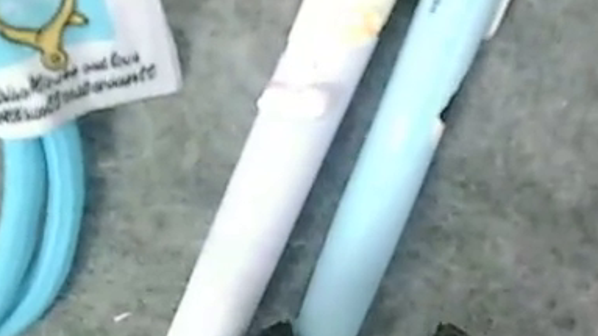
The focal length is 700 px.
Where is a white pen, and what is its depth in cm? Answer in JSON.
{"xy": [311, 130], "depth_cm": 11.7}
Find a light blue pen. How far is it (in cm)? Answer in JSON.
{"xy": [419, 130], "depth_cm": 11.7}
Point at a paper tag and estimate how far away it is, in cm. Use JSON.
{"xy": [46, 13], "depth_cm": 11.2}
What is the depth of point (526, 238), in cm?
12.4
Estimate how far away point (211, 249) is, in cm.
12.4
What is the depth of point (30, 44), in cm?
11.3
